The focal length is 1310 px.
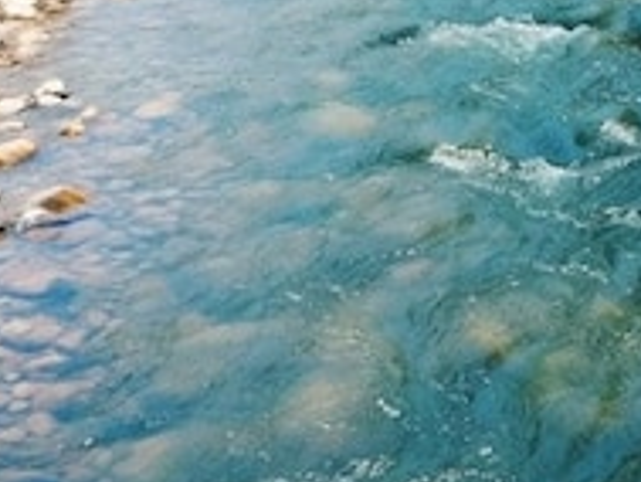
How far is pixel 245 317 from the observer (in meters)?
10.3

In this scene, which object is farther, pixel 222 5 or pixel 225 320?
pixel 222 5

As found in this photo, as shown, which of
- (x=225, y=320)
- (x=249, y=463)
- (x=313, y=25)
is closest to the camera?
(x=249, y=463)

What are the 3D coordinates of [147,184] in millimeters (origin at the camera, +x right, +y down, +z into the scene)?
(-1521, -517, 12462)

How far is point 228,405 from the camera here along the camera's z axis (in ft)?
30.7

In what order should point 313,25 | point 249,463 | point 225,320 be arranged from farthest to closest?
point 313,25
point 225,320
point 249,463

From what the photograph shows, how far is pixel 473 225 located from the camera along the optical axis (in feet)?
37.0

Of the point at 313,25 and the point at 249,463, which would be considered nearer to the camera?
the point at 249,463

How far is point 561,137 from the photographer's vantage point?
12680 millimetres

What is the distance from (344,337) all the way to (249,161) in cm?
325

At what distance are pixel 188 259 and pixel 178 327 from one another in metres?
1.00

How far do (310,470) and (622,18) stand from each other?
8.69 metres

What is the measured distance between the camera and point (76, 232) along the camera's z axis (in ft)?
38.5

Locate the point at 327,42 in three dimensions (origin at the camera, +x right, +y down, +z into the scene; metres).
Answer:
(0.10, -2.29, 15.35)

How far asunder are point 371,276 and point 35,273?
8.82ft

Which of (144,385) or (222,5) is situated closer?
(144,385)

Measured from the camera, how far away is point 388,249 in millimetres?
11021

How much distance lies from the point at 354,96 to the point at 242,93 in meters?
1.18

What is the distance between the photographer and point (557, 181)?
11.8 metres

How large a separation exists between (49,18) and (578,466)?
10.5 m

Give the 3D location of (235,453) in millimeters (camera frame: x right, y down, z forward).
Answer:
(-520, 1375, 8887)

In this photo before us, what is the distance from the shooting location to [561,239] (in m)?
10.9

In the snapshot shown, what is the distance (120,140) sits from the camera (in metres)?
13.3
